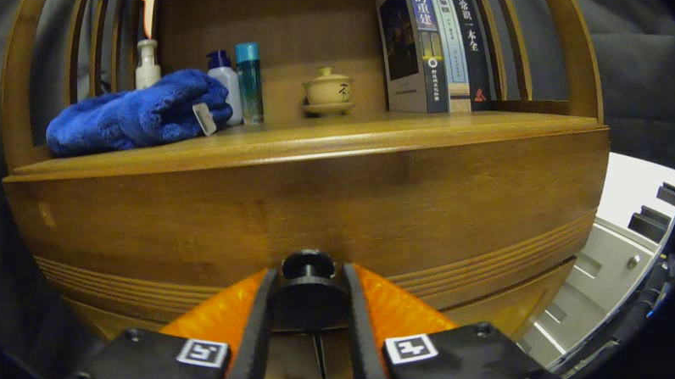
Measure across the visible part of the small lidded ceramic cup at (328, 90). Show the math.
Actual size ≈ 7.6 cm
Opposite edges: (305, 93), (352, 89)
Size in pixels = √((352 − 305)² + (93 − 89)²) = 47 px
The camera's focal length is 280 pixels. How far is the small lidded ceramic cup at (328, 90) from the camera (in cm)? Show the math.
Distance from the camera = focal length × actual size ÷ size in pixels = 280 × 7.6 ÷ 47 = 45.3 cm
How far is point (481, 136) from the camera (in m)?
0.15
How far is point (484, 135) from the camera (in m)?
0.15
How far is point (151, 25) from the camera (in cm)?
41.8
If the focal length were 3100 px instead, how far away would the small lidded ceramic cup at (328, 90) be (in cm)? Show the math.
Distance from the camera = focal length × actual size ÷ size in pixels = 3100 × 7.6 ÷ 47 = 501.3 cm
